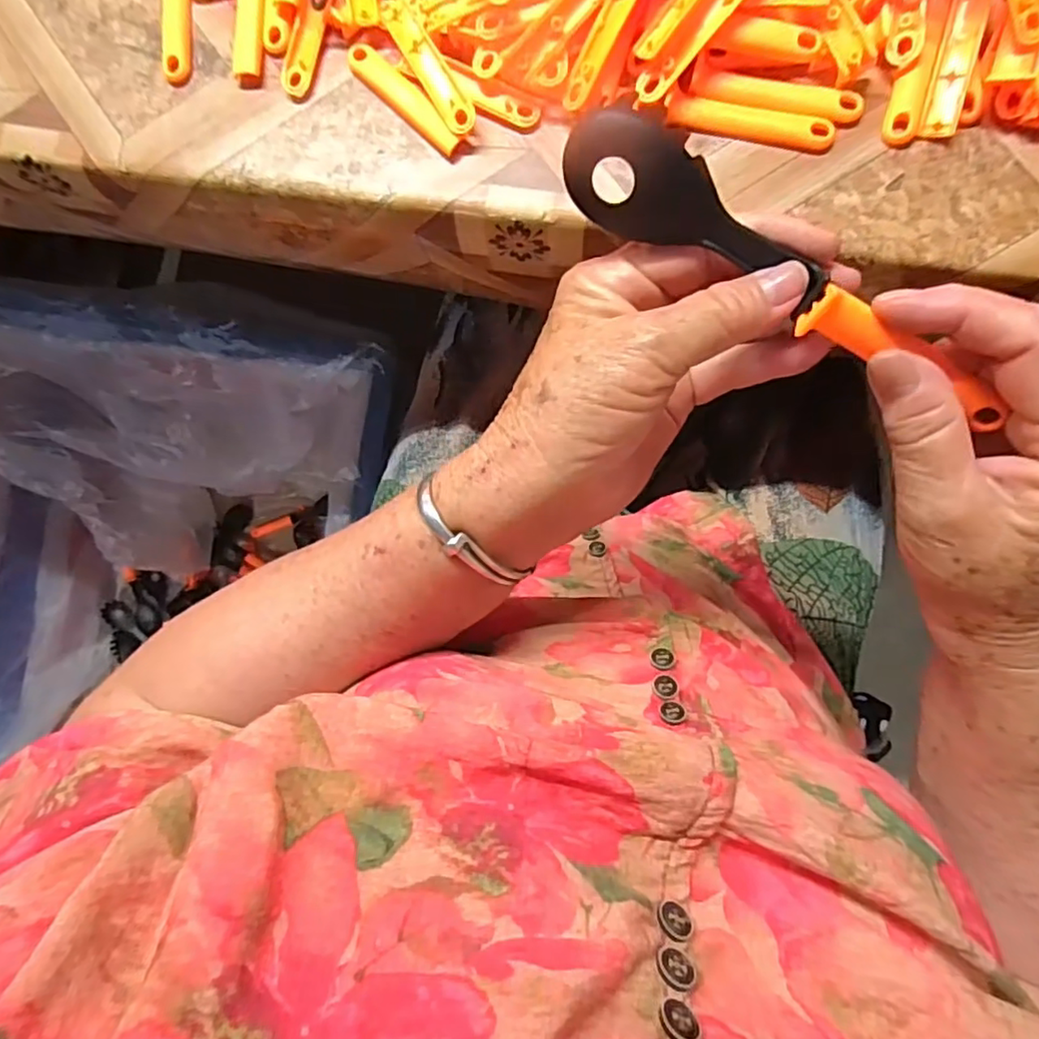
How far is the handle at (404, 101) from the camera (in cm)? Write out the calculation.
Opposite edges: (350, 48), (458, 147)
True size ≈ 7.1 cm
Size in the image = √((458 - 350)² + (147 - 48)²) = 147 px
Focal length ≈ 610 px
Depth = focal length · true size / size in the image = 610 · 7.1 / 147 = 29.5 cm
